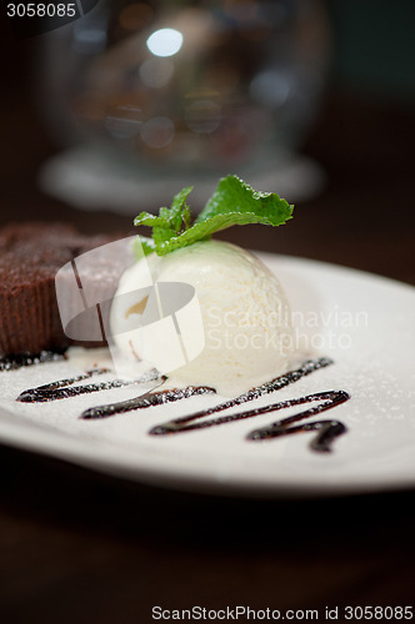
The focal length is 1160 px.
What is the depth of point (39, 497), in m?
0.28
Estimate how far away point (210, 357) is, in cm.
33.6
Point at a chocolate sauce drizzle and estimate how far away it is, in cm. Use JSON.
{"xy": [195, 418], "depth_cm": 31.0}
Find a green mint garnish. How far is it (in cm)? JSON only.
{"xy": [211, 216], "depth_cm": 35.0}
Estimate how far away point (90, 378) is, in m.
0.34
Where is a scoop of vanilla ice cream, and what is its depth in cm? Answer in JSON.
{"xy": [223, 315], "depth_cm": 33.6}
